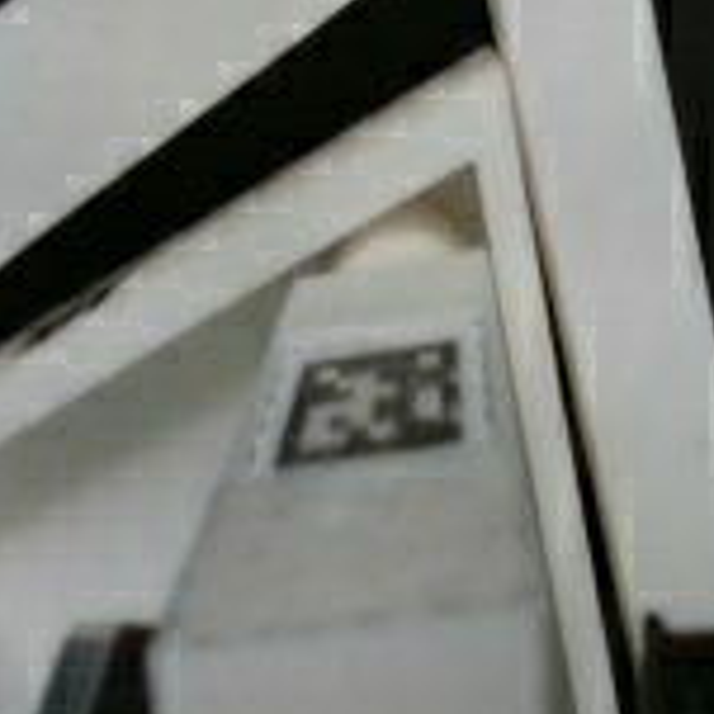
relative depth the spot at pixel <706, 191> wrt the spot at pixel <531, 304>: 24 mm
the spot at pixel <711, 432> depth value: 114 mm
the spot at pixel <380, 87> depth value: 132 mm
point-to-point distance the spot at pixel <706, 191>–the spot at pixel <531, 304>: 46 mm
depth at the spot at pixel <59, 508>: 142 mm
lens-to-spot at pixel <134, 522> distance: 137 mm
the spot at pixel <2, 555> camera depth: 149 mm
